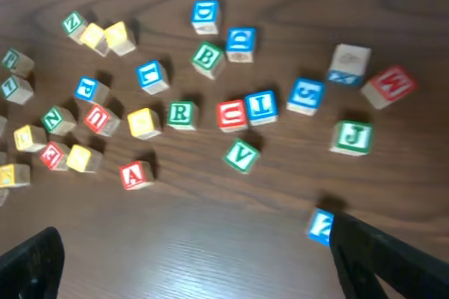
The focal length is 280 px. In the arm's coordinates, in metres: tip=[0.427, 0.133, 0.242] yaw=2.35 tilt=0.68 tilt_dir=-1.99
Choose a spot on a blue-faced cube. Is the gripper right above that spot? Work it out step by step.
Blue-faced cube: pixel (240, 43)
Spot straight below the gripper: (247, 213)
Offset right in the picture ≈ 0.002 m
Offset up in the picture ≈ 0.197 m
Picture right, in the arm's axes = (cos(yaw), sin(yaw)) = (cos(2.35), sin(2.35)) = (-0.703, 0.711)
Picture up, in the arm's axes = (-sin(yaw), cos(yaw)) = (-0.711, -0.703)
Move = offset right · picture right + offset up · picture up = 0.002 · (-0.703, 0.711) + 0.197 · (-0.711, -0.703) = (-0.141, -0.137) m
Goal = tip + move = (0.427, 0.133) + (-0.141, -0.137) = (0.286, -0.004) m
Length of the move = √((-0.141)² + (-0.137)²) = 0.197 m
Lined up (within 0.02 m)? 0.197 ≥ 0.02, so no
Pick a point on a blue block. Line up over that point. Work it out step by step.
Blue block: pixel (320, 226)
Spot straight below the gripper: (247, 213)
Offset right in the picture ≈ 0.074 m
Offset up in the picture ≈ -0.011 m
Picture right, in the arm's axes = (cos(yaw), sin(yaw)) = (cos(2.35), sin(2.35)) = (-0.703, 0.711)
Picture up, in the arm's axes = (-sin(yaw), cos(yaw)) = (-0.711, -0.703)
Move = offset right · picture right + offset up · picture up = 0.074 · (-0.703, 0.711) + (-0.011) · (-0.711, -0.703) = (-0.044, 0.060) m
Goal = tip + move = (0.427, 0.133) + (-0.044, 0.060) = (0.383, 0.193) m
Length of the move = √((-0.044)² + 0.060²) = 0.074 m
Lined up before moving (within 0.02 m)? 0.074 ≥ 0.02, so no
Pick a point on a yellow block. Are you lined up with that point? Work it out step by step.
Yellow block: pixel (80, 154)
Spot straight below the gripper: (247, 213)
Offset right in the picture ≈ -0.213 m
Offset up in the picture ≈ 0.074 m
Picture right, in the arm's axes = (cos(yaw), sin(yaw)) = (cos(2.35), sin(2.35)) = (-0.703, 0.711)
Picture up, in the arm's axes = (-sin(yaw), cos(yaw)) = (-0.711, -0.703)
Move = offset right · picture right + offset up · picture up = -0.213 · (-0.703, 0.711) + 0.074 · (-0.711, -0.703) = (0.097, -0.203) m
Goal = tip + move = (0.427, 0.133) + (0.097, -0.203) = (0.524, -0.070) m
Length of the move = √(0.097² + (-0.203)²) = 0.225 m
Lined up (within 0.02 m)? 0.225 ≥ 0.02, so no
